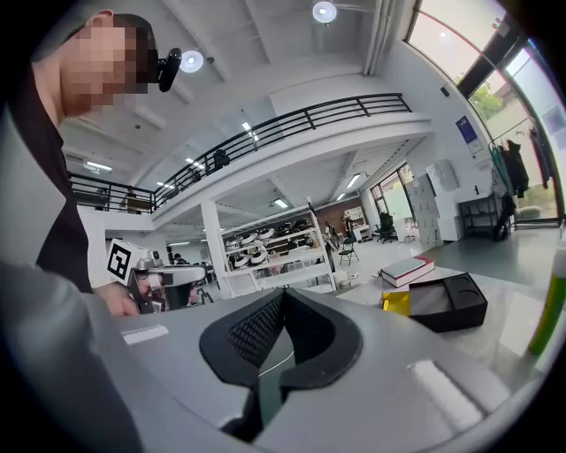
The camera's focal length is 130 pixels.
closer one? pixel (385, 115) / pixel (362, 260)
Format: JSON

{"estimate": "pixel (385, 115)"}

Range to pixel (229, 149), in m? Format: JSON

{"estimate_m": 3.18}

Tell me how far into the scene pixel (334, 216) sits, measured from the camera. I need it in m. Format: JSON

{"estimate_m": 6.20}

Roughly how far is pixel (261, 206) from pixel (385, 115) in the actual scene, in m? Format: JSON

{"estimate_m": 4.80}

